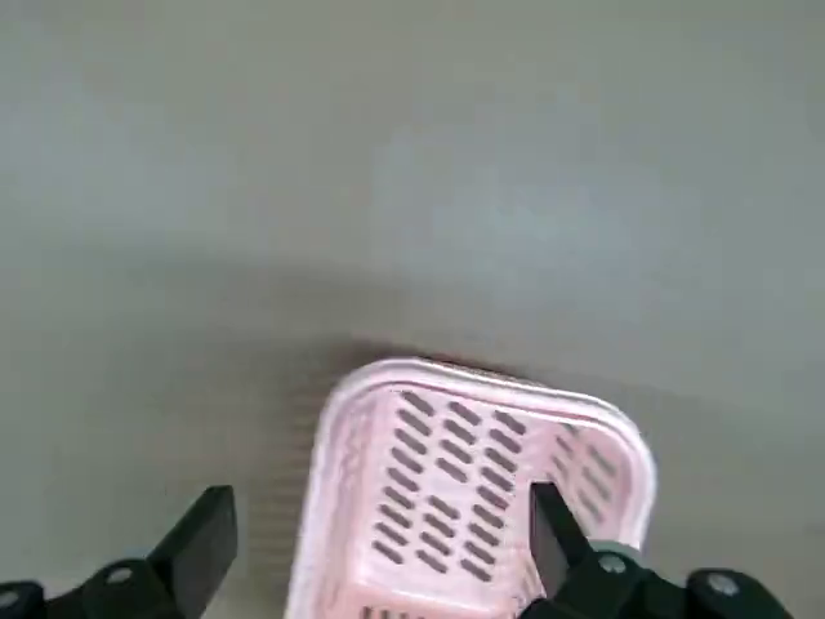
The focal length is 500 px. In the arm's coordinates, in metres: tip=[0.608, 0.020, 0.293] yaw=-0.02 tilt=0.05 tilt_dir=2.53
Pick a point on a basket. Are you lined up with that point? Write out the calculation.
Basket: at (431, 451)
Spot straight below the gripper: (409, 386)
Offset right in the picture: about 0.010 m
Offset up in the picture: about -0.097 m
Picture right, in the arm's axes = (cos(yaw), sin(yaw)) = (cos(-0.02), sin(-0.02)) = (1.000, -0.020)
Picture up, in the arm's axes = (-sin(yaw), cos(yaw)) = (0.020, 1.000)
Move = offset right * picture right + offset up * picture up = 0.010 * (1.000, -0.020) + (-0.097) * (0.020, 1.000) = (0.008, -0.097) m
New position = tip + move = (0.608, 0.020) + (0.008, -0.097) = (0.616, -0.077) m
Distance to move = sqrt(0.008^2 + (-0.097)^2) = 0.097 m
Lined up (within 0.02 m)? 0.097 >= 0.02, so no
